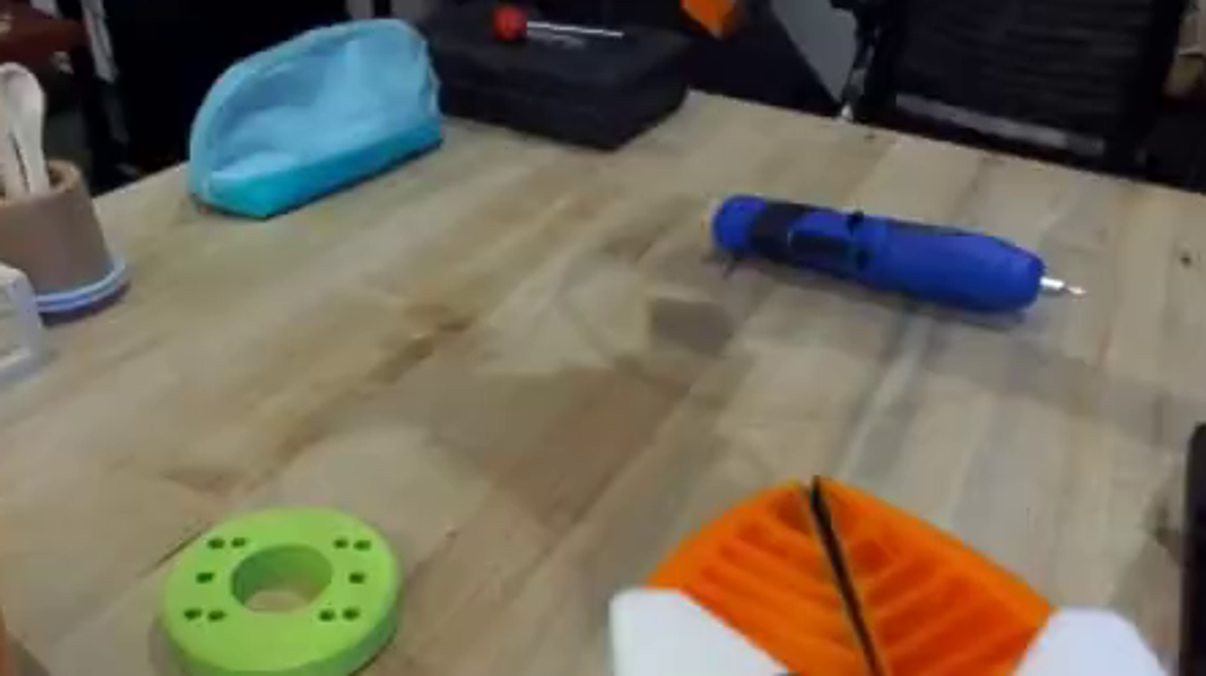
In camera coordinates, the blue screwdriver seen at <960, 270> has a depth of 59.7 centimetres.
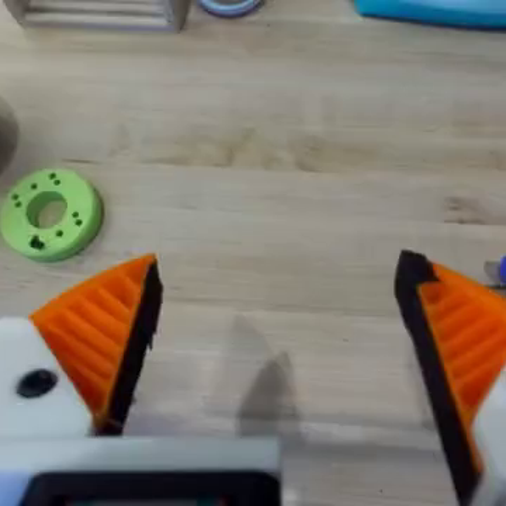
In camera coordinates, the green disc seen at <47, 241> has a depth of 45.6 centimetres.
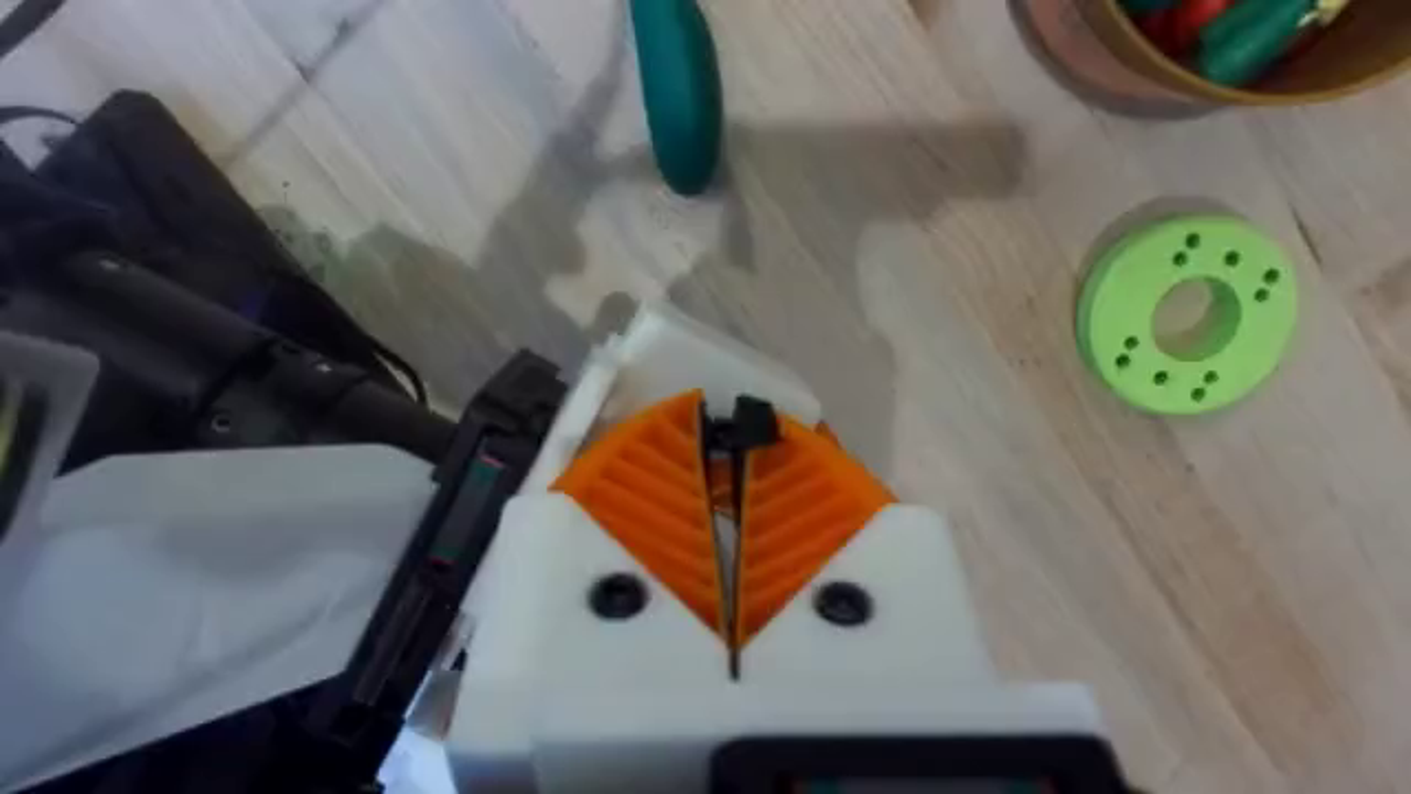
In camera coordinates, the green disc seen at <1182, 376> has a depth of 35.5 centimetres.
